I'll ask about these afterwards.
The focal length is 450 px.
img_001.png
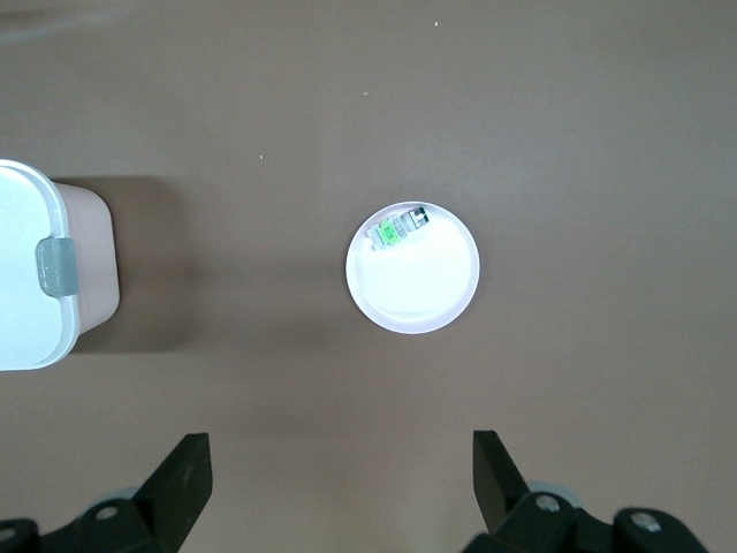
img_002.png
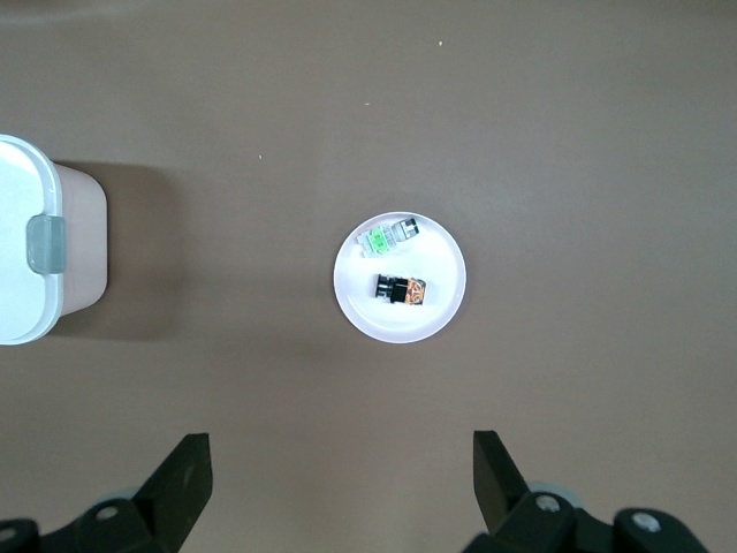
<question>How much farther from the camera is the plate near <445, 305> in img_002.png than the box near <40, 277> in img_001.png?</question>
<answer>14.5 cm.</answer>
